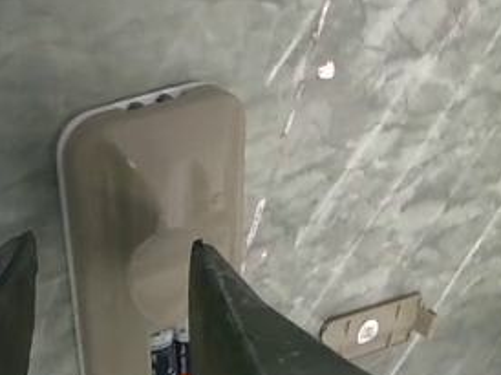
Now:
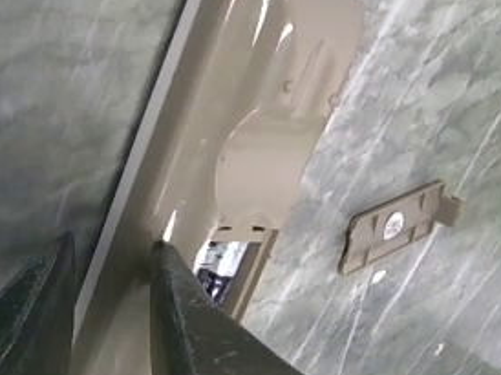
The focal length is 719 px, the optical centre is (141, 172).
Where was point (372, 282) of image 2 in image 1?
out of view
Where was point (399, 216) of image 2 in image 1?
[373, 323]
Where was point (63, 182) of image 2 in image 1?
[54, 274]
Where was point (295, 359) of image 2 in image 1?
out of view
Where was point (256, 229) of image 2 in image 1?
hidden
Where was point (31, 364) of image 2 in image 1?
on the gripper
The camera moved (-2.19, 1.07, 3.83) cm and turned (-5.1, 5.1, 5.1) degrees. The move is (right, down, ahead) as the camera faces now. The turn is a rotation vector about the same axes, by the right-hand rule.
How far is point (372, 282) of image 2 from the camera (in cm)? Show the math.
In image 1: out of view, so can't triangulate
Depth by eye ≈ 26.6 cm
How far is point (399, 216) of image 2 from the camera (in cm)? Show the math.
In image 1: (373, 323)
Lens distortion: small
With the camera's turn undone = (373, 323) rotated by (5.1, -5.1, -5.1) degrees = (311, 237)
Parallax in x = 311 − 399 = -88 px
Pixels from centre = 311 − 141 = 170 px
Depth = (focal length × move right − pixels from centre × move ahead) ÷ parallax = (719 × (-2.19) − 170 × 3.83) ÷ (-88) = (-1574.61 − 651.1) ÷ (-88) = -2225.71 ÷ (-88) = 25.3 cm
